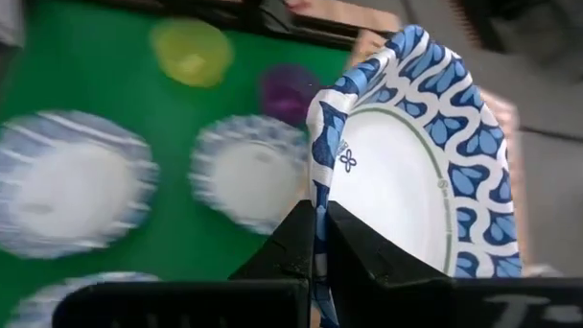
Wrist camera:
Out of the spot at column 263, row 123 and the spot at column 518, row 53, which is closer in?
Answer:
The spot at column 263, row 123
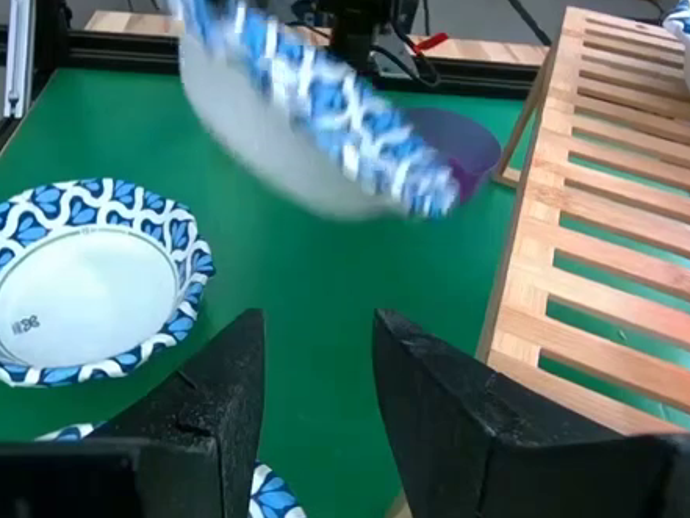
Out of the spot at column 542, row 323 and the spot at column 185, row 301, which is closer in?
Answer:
The spot at column 542, row 323
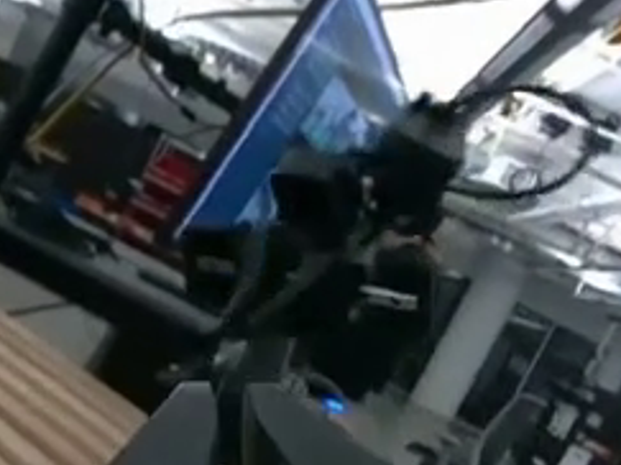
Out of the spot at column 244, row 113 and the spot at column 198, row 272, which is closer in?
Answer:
The spot at column 198, row 272
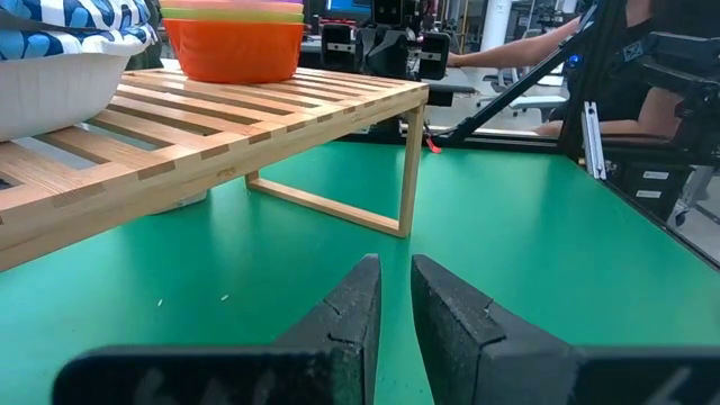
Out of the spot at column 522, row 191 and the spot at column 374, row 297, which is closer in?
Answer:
The spot at column 374, row 297
